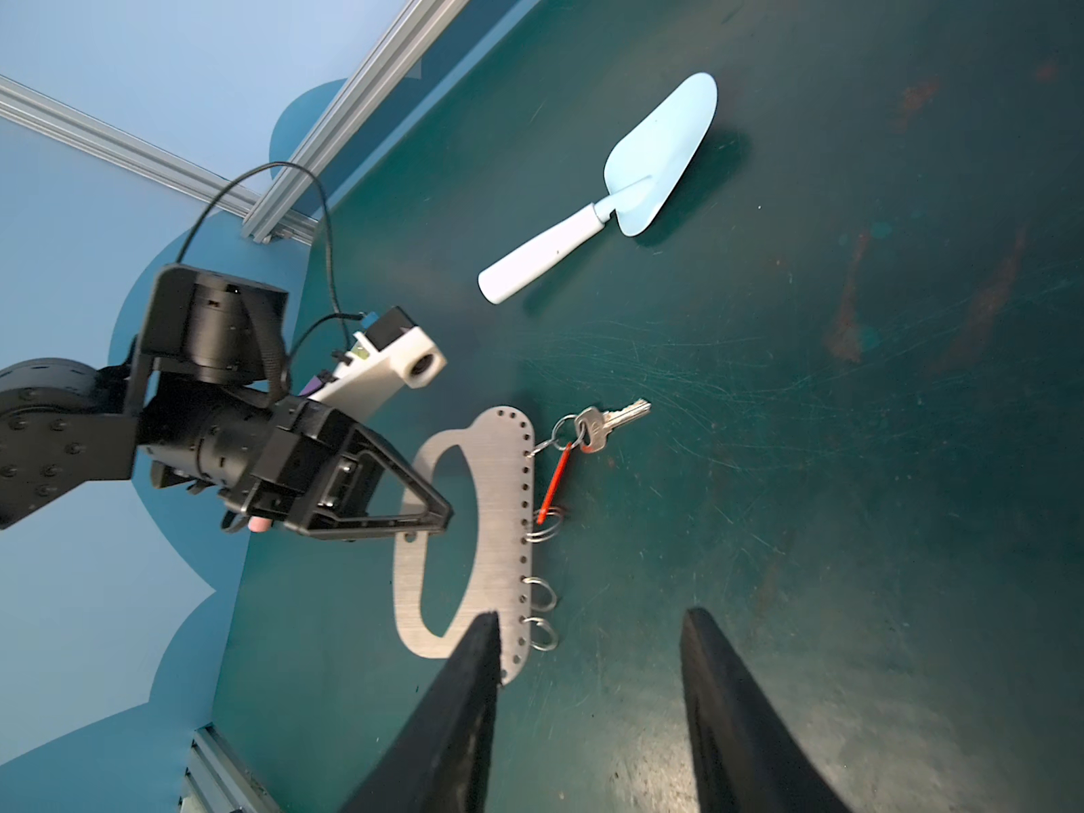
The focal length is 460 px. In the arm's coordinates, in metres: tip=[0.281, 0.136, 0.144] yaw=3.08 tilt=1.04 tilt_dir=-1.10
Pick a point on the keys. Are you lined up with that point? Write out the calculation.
Keys: at (610, 421)
Where the gripper would land if it went straight down: (790, 593)
Offset right in the picture ~ -0.088 m
Offset up in the picture ~ 0.086 m
Picture right, in the arm's axes = (cos(yaw), sin(yaw)) = (cos(3.08), sin(3.08)) = (-0.998, 0.062)
Picture up, in the arm's axes = (-sin(yaw), cos(yaw)) = (-0.062, -0.998)
Move = offset right * picture right + offset up * picture up = -0.088 * (-0.998, 0.062) + 0.086 * (-0.062, -0.998) = (0.082, -0.091) m
New position = tip + move = (0.281, 0.136) + (0.082, -0.091) = (0.363, 0.045) m
Length of the move = sqrt(0.082**2 + (-0.091)**2) = 0.122 m
Lined up (within 0.02 m)? 0.122 >= 0.02, so no
